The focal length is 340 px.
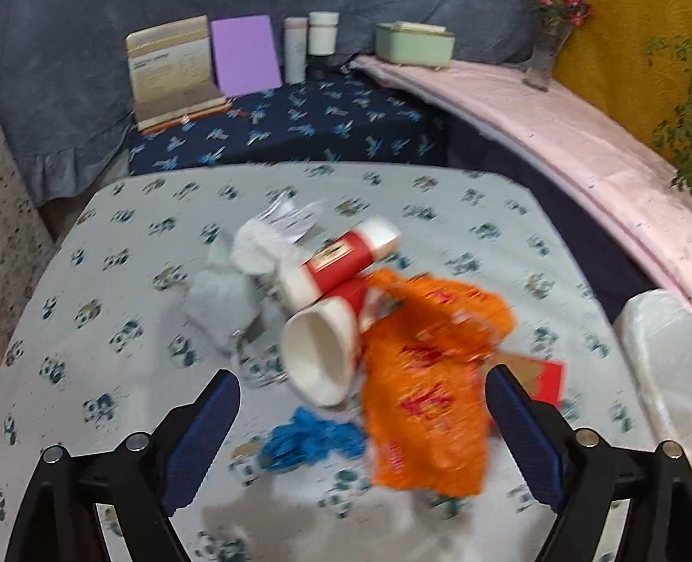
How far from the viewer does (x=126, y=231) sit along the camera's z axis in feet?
1.172

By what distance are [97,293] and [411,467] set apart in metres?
0.337

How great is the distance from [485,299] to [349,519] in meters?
0.188

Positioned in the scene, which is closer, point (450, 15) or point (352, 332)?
point (352, 332)

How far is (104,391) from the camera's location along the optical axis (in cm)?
22.3

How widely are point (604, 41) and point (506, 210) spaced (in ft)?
3.088

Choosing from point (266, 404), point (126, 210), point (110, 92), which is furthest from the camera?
point (110, 92)

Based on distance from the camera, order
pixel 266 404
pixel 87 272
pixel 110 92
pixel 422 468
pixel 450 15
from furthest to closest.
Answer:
pixel 450 15 → pixel 110 92 → pixel 87 272 → pixel 266 404 → pixel 422 468

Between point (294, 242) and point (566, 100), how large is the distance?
1.083 m

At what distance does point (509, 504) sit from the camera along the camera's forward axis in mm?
184

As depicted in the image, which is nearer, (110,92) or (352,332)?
(352,332)

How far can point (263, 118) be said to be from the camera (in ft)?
2.061

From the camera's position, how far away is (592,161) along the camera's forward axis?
50.4 cm

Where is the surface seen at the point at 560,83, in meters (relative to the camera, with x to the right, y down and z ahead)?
(0.777, -0.722, 0.901)

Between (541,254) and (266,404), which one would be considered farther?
(541,254)

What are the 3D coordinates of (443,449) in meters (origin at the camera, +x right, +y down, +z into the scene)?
(0.058, 0.102, 0.182)

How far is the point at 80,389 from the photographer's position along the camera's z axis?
220mm

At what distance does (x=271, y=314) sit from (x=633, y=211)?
528 mm

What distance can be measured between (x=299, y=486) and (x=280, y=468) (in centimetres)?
1.8

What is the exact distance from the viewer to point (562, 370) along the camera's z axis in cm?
20.9

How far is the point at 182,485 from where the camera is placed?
2.66 inches

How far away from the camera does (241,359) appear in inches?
10.09

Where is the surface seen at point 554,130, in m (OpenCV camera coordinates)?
(0.451, -0.327, 0.586)
